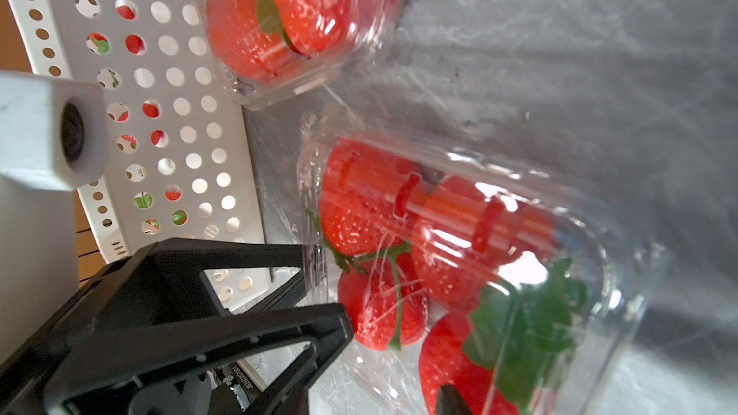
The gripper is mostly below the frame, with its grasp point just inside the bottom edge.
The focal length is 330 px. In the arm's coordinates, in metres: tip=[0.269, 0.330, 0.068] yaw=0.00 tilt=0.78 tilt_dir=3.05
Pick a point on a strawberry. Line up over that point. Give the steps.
Strawberry: at (384, 299)
Going straight down, the gripper lands at: (425, 357)
Error right in the image ≈ -0.021 m
Error up in the image ≈ 0.010 m
Image right, in the arm's axes = (cos(yaw), sin(yaw)) = (cos(0.00), sin(0.00)) = (1.000, 0.000)
Image up, in the arm's axes = (-sin(yaw), cos(yaw)) = (0.000, 1.000)
Move = error right × image right + error up × image up = -0.021 × (1.000, 0.000) + 0.010 × (0.000, 1.000) = (-0.021, 0.010) m
Target = tip + move = (0.269, 0.330) + (-0.021, 0.010) = (0.248, 0.340) m
Distance to move = √((-0.021)² + 0.010²) = 0.023 m
Lined up before the move (within 0.02 m)? 0.023 ≥ 0.02, so no
